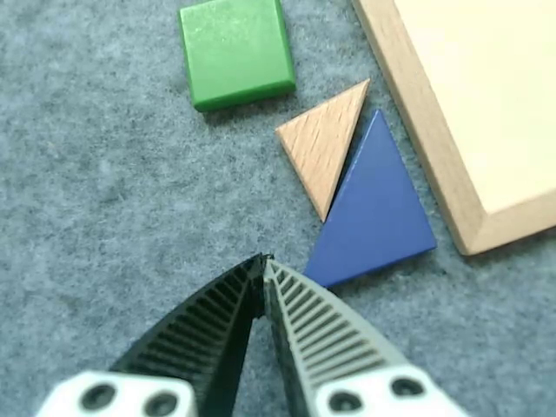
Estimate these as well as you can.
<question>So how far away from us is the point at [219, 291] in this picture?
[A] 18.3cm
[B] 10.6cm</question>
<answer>B</answer>
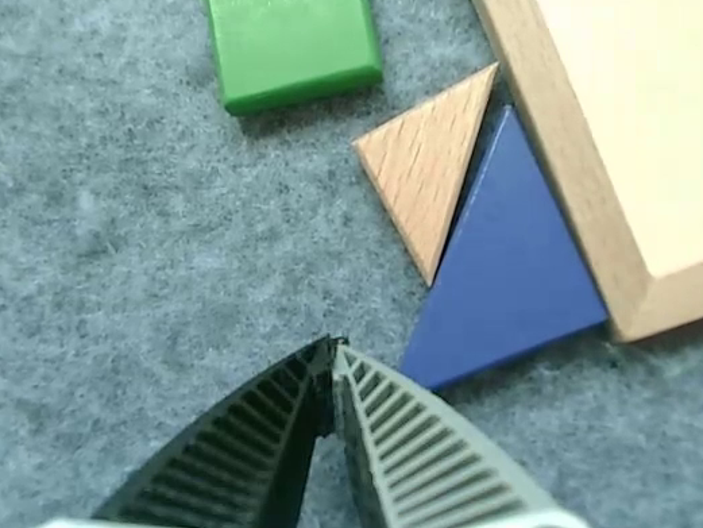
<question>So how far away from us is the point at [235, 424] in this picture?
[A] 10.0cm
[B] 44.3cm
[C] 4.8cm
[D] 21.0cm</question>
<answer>A</answer>
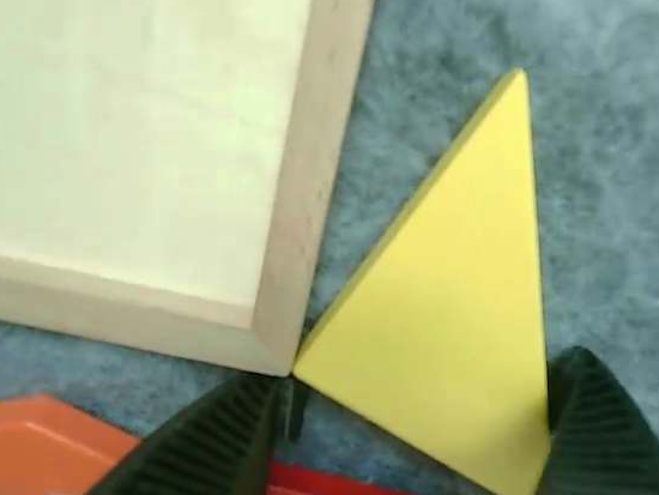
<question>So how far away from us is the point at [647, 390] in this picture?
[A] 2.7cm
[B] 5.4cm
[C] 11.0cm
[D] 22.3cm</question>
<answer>C</answer>
